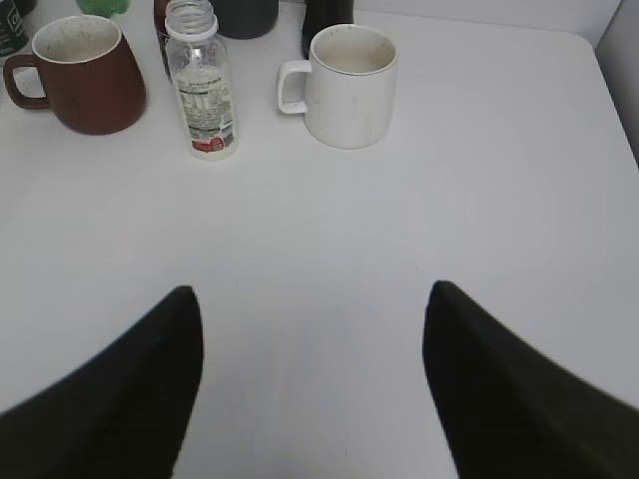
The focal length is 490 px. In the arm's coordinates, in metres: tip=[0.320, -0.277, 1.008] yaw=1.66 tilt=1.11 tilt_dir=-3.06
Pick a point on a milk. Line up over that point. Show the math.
Milk: at (201, 80)
Spot straight below the gripper: below the image
Error right in the image ≈ -0.086 m
Error up in the image ≈ 0.282 m
Image right, in the arm's axes = (cos(yaw), sin(yaw)) = (cos(1.66), sin(1.66)) = (-0.089, 0.996)
Image up, in the arm's axes = (-sin(yaw), cos(yaw)) = (-0.996, -0.089)
Move = error right * image right + error up * image up = -0.086 * (-0.089, 0.996) + 0.282 * (-0.996, -0.089) = (-0.273, -0.111) m
Target = tip + move = (0.320, -0.277) + (-0.273, -0.111) = (0.047, -0.388) m
Length of the move = sqrt((-0.273)^2 + (-0.111)^2) = 0.295 m
Lined up already (within 0.02 m)? 0.295 >= 0.02, so no
